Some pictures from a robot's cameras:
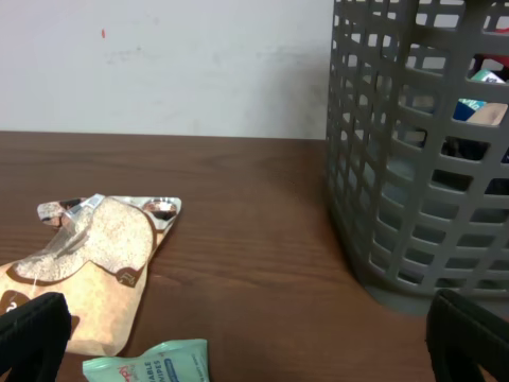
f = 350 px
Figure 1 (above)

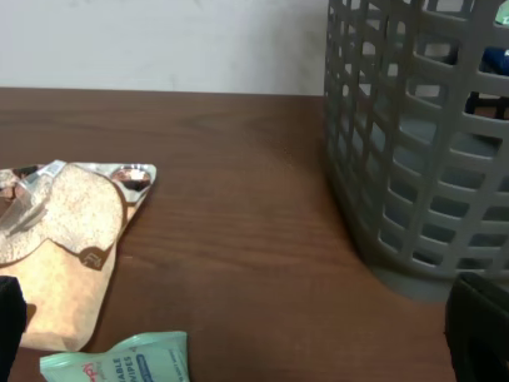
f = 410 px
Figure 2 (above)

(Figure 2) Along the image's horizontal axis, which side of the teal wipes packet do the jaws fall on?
Right
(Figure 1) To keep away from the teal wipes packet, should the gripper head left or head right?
Right
